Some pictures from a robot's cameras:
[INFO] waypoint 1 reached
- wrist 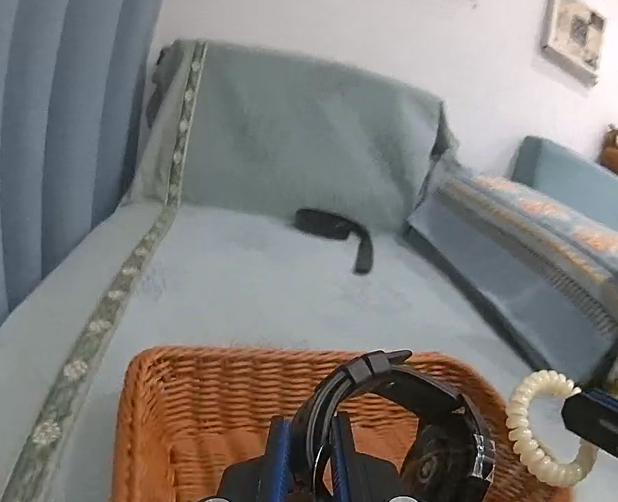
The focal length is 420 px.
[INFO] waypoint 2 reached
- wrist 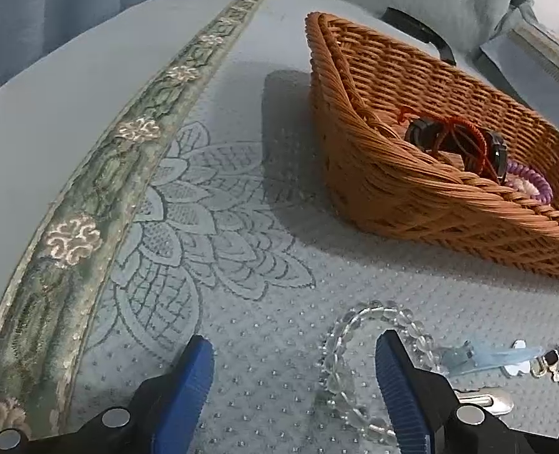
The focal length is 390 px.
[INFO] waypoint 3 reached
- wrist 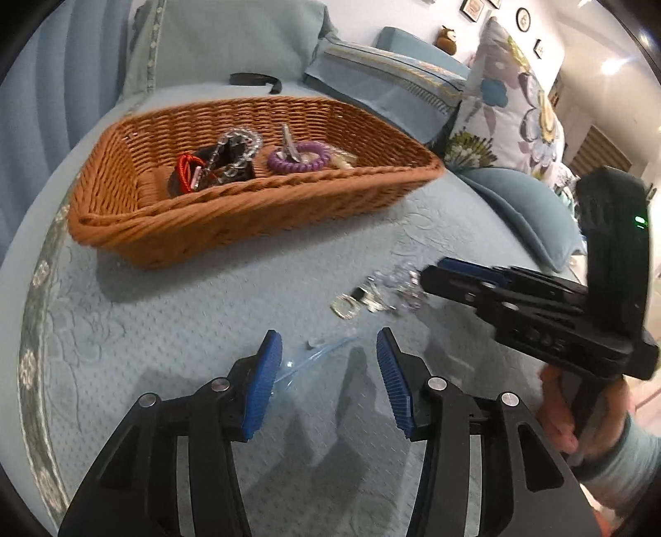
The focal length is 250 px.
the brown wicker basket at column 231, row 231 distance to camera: 5.7 inches
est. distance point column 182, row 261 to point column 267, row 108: 7.8 inches
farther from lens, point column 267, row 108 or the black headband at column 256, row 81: The black headband at column 256, row 81
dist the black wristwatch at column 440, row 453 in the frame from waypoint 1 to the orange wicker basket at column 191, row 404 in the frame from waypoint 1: 8.5 inches
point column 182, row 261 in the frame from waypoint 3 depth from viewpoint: 5.8 inches
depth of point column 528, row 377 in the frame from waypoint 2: 6.4 inches
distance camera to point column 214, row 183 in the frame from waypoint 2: 7.5 inches
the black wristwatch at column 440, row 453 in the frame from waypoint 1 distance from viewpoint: 4.8 inches
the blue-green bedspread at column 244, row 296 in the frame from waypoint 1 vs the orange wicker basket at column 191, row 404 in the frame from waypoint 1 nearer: The orange wicker basket
